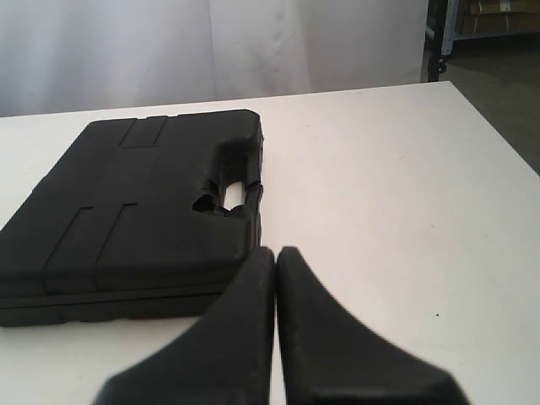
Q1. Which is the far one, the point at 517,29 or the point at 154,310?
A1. point at 517,29

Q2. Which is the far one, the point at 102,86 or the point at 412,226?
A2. point at 102,86

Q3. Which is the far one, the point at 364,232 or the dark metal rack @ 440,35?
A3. dark metal rack @ 440,35

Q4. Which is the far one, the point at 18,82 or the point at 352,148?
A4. point at 18,82

